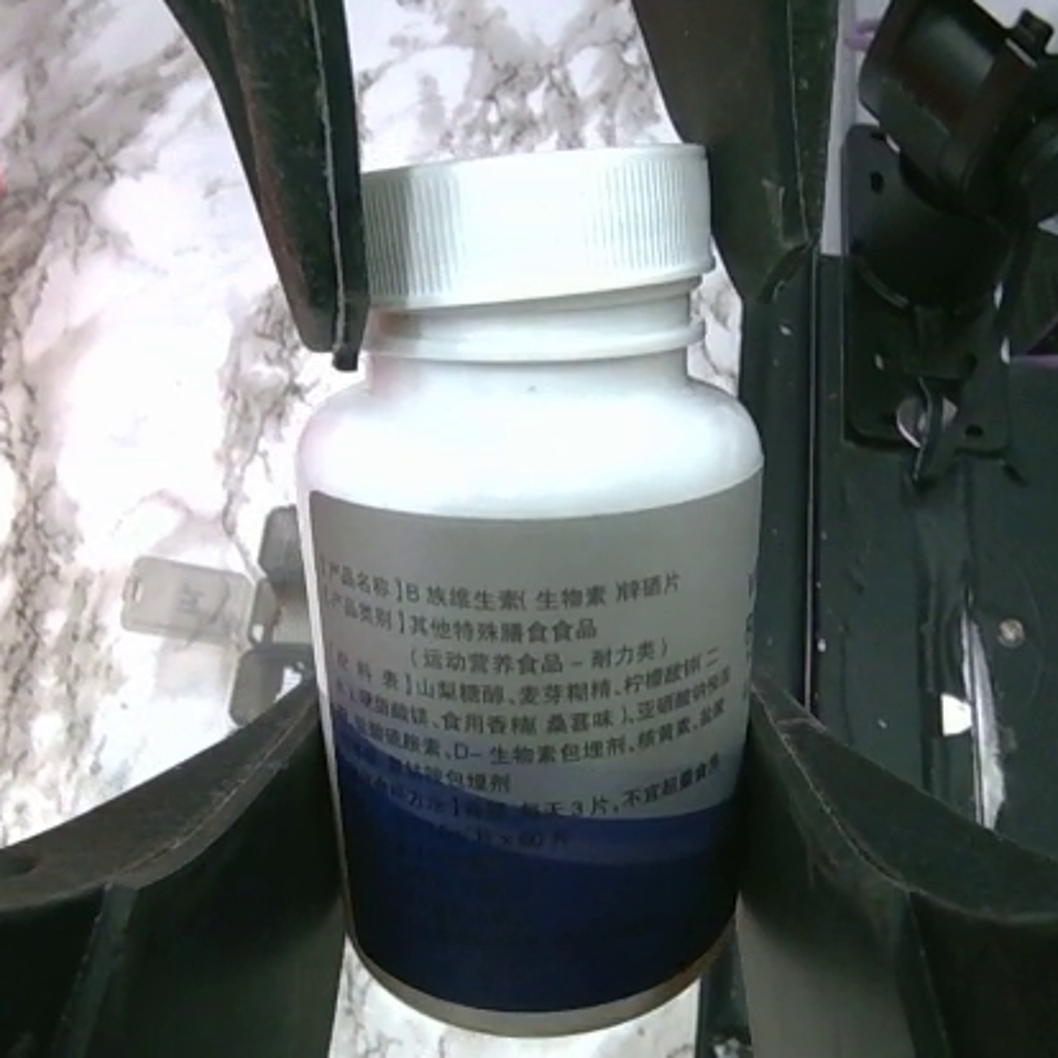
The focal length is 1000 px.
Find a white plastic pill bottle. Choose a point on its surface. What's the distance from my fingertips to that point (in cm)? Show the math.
Where the fingertips would meet: at (546, 688), depth: about 14.9 cm
White plastic pill bottle: at (527, 497), depth: about 8.6 cm
Forward = object depth - fingertip depth = 8.6 - 14.9 = -6.3 cm
Right of the fingertips: about 0.1 cm
Down from the fingertips: about -2.4 cm
Distance = sqrt(forward^2 + right^2 + down^2) = sqrt((-6.3)^2 + 0.1^2 + (-2.4)^2) = 6.7 cm
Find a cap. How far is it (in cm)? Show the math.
Location: (476, 231)
Edges: (530, 153), (544, 298)
Size in the image = sqrt((544 - 530)^2 + (298 - 153)^2) = 146 px
Actual size: about 1.2 cm
Distance from the camera = focal length * actual size / size in the image = 1000 * 1.2 / 146 = 8.2 cm
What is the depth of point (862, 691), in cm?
37.9
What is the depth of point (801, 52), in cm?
8.2
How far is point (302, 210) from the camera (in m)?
0.08
